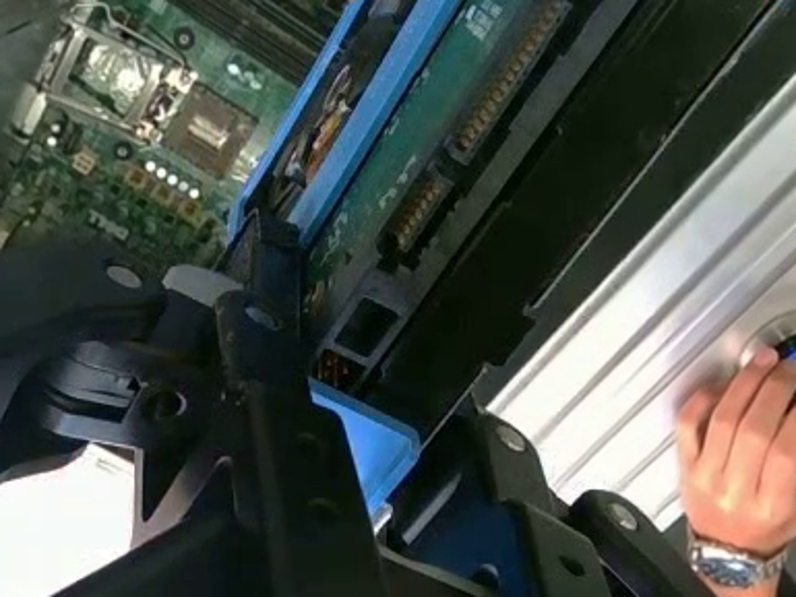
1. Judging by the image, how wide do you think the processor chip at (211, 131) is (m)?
0.041
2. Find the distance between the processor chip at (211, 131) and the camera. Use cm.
47.1
